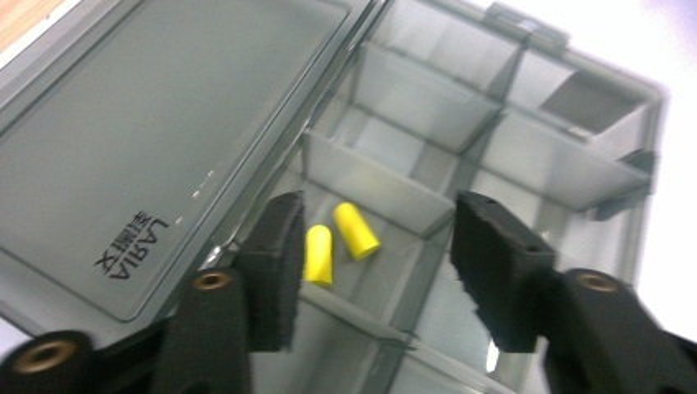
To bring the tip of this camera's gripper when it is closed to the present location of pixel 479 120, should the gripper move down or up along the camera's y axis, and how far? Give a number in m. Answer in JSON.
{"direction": "up", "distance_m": 0.041}

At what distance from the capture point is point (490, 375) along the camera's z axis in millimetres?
148

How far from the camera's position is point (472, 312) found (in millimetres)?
155

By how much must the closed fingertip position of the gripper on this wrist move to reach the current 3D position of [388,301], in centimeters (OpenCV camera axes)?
(0.8, 3.7, 4.0)

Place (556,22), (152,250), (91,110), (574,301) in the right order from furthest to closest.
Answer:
(556,22) → (91,110) → (152,250) → (574,301)

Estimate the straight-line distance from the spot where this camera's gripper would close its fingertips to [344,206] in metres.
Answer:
0.045

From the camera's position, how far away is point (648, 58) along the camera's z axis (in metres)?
0.224

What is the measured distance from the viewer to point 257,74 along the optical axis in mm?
183

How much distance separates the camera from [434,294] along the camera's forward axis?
0.512ft

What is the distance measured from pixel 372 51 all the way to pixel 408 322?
0.116 m

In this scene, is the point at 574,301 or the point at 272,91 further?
the point at 272,91

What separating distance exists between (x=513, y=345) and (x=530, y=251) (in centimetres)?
2.1

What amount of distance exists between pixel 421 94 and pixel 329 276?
89 mm

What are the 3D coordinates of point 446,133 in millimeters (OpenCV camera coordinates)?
(47, -31, 172)

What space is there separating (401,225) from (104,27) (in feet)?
0.605

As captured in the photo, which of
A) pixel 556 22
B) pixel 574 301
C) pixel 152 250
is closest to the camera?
pixel 574 301

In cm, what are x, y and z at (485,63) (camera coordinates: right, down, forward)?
(7.0, -6.9, 18.3)

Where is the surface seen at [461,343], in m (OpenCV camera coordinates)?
(0.048, 0.062, 0.150)

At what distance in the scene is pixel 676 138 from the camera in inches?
8.04

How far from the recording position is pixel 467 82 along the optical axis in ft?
0.655

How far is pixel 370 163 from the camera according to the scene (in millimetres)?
130

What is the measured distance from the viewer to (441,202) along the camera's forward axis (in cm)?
13.1

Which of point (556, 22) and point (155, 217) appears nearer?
point (155, 217)

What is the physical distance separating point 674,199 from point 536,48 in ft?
0.374

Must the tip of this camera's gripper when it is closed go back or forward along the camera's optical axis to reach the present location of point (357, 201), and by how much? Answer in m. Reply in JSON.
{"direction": "forward", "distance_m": 0.049}

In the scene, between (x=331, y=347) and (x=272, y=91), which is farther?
(x=272, y=91)

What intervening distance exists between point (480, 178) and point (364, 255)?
2.88 inches
